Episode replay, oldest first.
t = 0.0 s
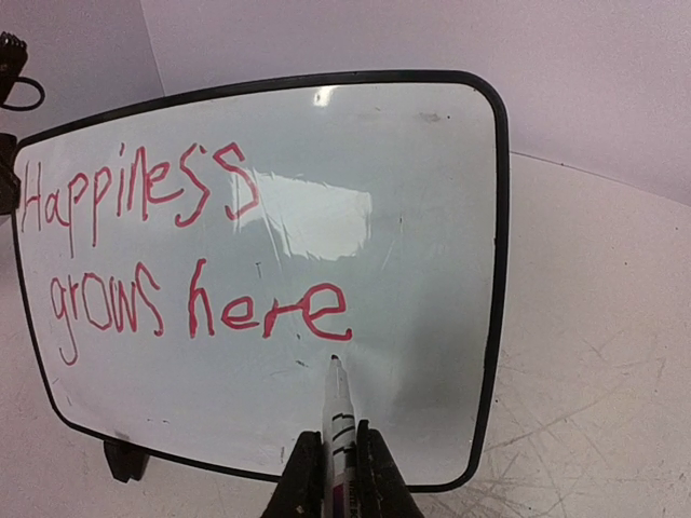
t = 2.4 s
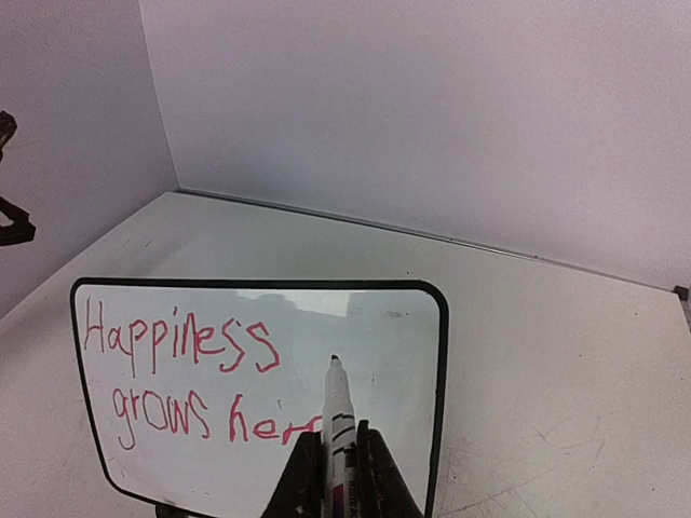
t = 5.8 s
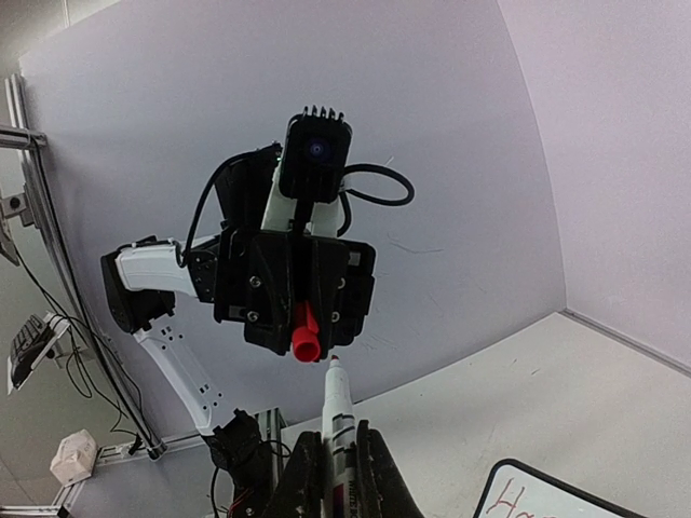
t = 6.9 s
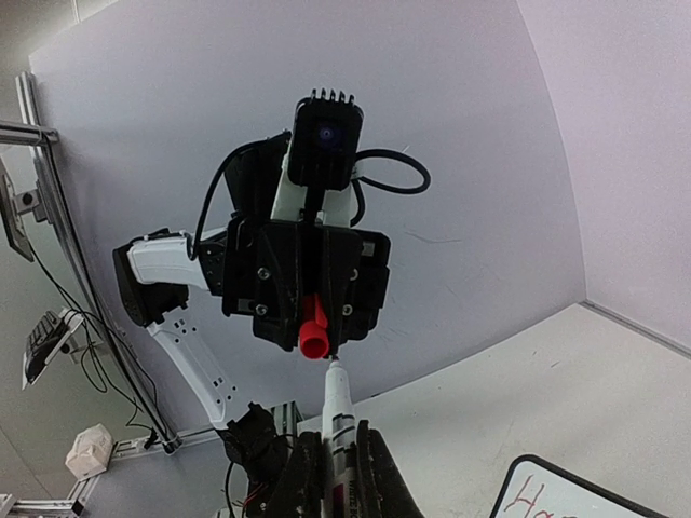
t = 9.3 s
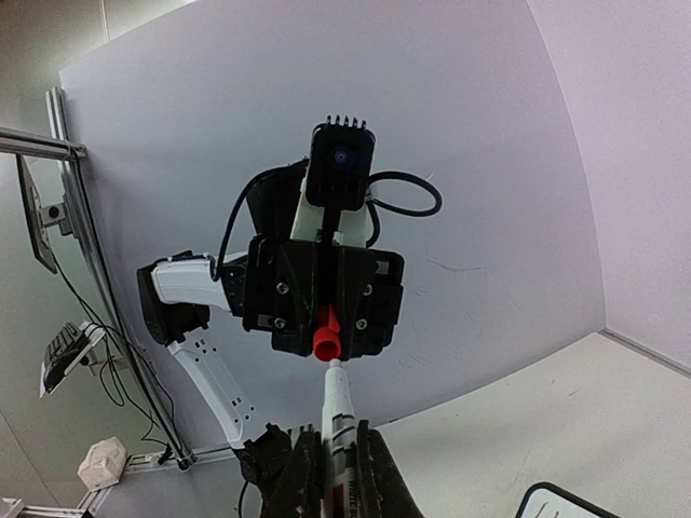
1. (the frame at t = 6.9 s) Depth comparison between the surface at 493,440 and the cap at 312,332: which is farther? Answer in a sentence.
That's the surface at 493,440.
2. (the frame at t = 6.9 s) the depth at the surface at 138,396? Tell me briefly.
Estimated at 69.4 cm.
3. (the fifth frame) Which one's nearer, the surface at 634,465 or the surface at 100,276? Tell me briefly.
The surface at 634,465, I think.
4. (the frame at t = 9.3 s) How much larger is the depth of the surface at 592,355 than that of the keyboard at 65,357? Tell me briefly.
10.3 cm, approximately.
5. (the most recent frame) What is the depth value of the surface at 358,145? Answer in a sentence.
It's about 20.3 cm away.
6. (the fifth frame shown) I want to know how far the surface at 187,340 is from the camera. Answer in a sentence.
I'd estimate 51.1 cm.
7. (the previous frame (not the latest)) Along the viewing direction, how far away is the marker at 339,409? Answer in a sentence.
That's 10.3 cm.
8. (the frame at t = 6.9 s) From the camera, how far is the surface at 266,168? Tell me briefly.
Approximately 27.8 cm.
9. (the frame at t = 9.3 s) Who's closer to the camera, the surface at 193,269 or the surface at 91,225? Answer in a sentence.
The surface at 193,269 is closer to the camera.
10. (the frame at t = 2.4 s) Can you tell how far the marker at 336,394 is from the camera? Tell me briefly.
Roughly 11.5 cm.
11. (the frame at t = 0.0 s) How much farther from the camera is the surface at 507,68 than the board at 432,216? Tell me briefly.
Looks like 28.6 cm.
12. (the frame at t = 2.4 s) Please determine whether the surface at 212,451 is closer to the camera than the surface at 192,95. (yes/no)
Yes
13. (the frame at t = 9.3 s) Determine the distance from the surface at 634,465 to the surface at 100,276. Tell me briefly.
About 98.6 cm.
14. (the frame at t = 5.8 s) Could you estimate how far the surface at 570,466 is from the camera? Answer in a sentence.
It's 40.3 cm away.
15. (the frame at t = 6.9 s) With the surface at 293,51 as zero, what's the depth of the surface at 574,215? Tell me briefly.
13.5 cm farther.
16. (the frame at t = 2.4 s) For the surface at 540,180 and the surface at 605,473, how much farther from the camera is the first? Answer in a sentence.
That's about 23.9 cm.
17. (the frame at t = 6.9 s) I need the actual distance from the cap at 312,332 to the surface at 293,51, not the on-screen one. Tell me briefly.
Around 62.9 cm, point to point.
